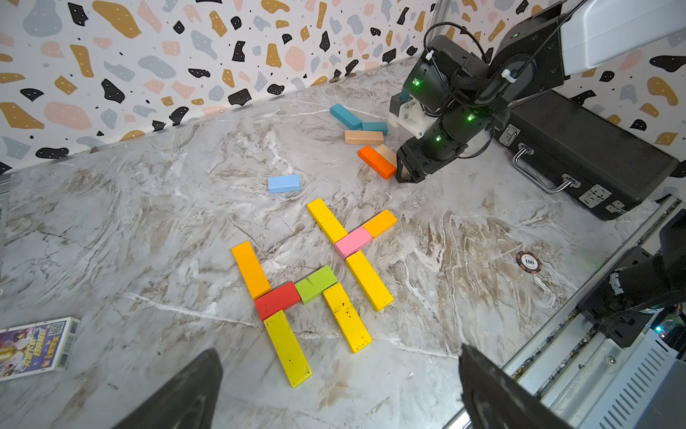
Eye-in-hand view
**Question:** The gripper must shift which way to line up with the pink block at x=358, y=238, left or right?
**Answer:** Right

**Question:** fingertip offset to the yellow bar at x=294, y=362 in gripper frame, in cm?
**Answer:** Left 5.7 cm, down 20.1 cm, forward 13.8 cm

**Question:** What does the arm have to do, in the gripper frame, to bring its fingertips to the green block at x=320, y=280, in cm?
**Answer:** Left 2.8 cm, down 15.0 cm, forward 22.8 cm

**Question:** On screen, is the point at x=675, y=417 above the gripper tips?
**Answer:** No

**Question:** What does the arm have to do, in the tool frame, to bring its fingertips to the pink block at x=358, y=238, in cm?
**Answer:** Right 3.3 cm, down 11.8 cm, forward 28.9 cm

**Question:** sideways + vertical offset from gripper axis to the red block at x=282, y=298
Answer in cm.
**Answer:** Left 8.2 cm, down 16.1 cm

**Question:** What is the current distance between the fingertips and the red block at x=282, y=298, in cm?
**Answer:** 27.1 cm

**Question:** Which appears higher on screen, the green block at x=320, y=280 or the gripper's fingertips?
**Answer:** The green block at x=320, y=280

